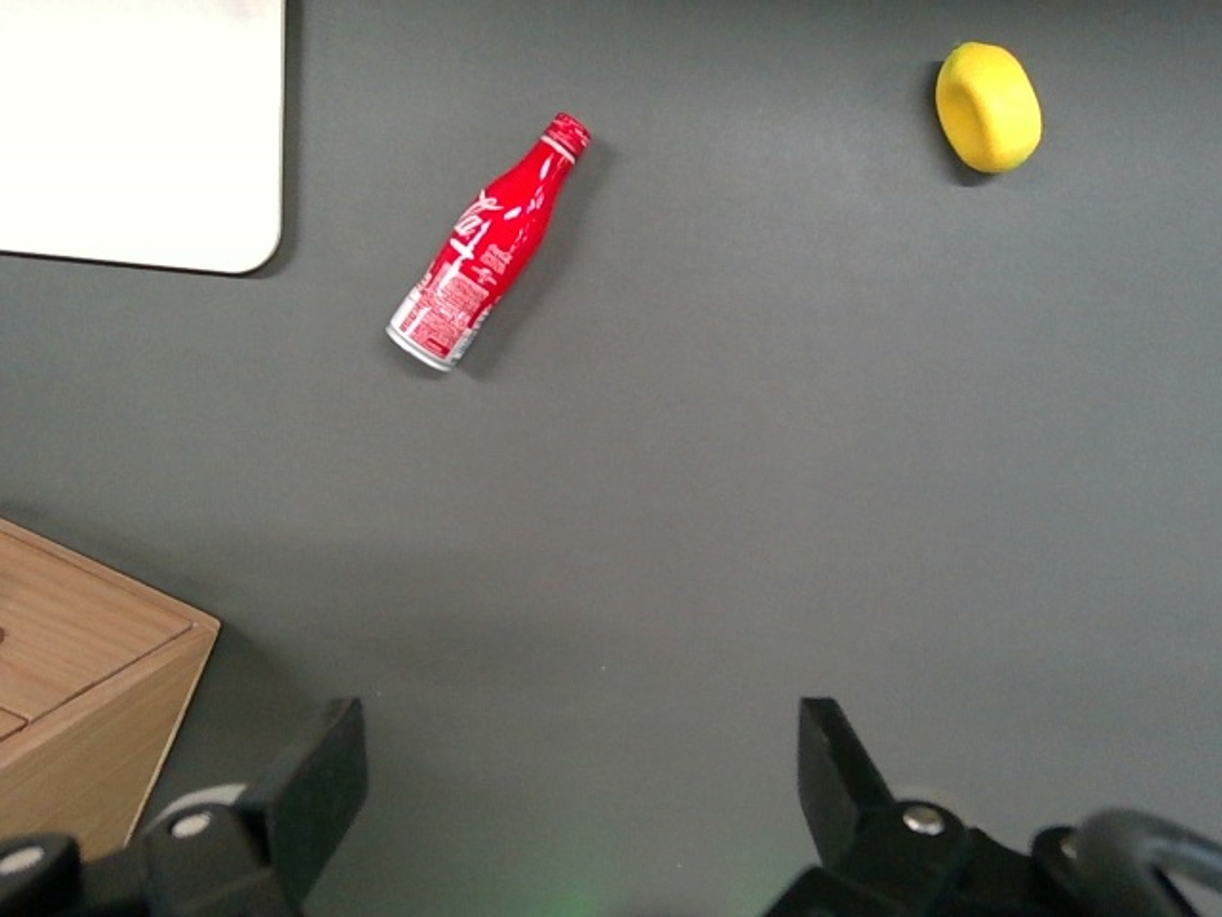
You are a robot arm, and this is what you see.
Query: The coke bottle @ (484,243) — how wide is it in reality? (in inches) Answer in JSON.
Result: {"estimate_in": 2.0}
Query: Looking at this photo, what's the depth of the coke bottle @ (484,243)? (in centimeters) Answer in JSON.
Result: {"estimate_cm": 48.1}
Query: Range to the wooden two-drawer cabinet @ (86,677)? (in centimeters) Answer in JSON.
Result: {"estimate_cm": 43.3}
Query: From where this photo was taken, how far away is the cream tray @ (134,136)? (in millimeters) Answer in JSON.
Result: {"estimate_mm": 514}
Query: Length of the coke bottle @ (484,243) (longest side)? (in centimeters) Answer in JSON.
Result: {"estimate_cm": 19.2}
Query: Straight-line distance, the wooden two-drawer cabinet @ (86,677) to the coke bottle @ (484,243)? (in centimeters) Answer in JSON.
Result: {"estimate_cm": 35.7}
